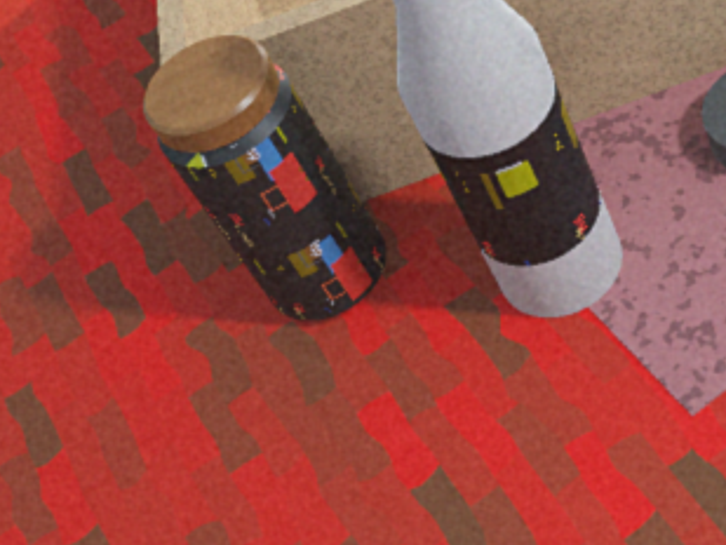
Comparing how far the jar at (266, 177) and the surface at (139, 160) are from the camera, the nearer is the jar at (266, 177).
The surface at (177, 43) has a depth from the camera of 70.3 cm.
The range from the camera to the surface at (325, 231) is 68.7 cm.
When the surface at (224, 12) and the surface at (344, 34) are compared by camera distance, the farther is the surface at (224, 12).
The surface at (635, 43) is at a depth of 71.2 cm.
The depth of the surface at (334, 313) is 72.3 cm.
Taking depth into account, the jar at (266, 177) and the surface at (635, 43) are 19.6 cm apart.
The 3D distance between the surface at (224, 12) and the surface at (325, 231) comes to 17.0 cm.
